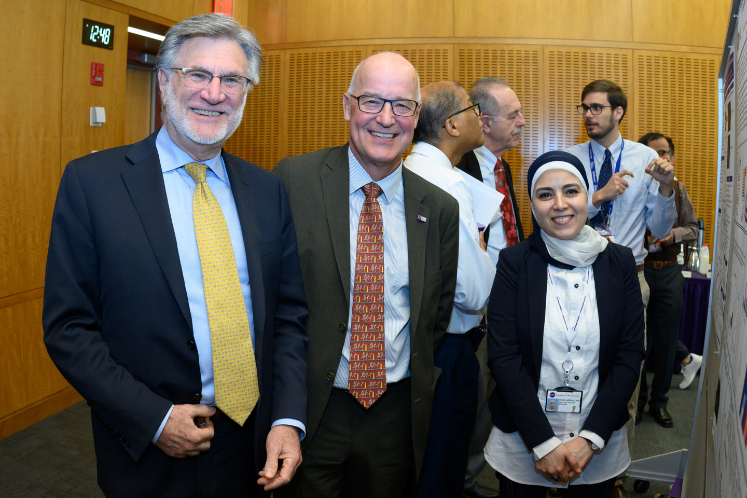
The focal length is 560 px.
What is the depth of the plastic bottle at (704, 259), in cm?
509.8
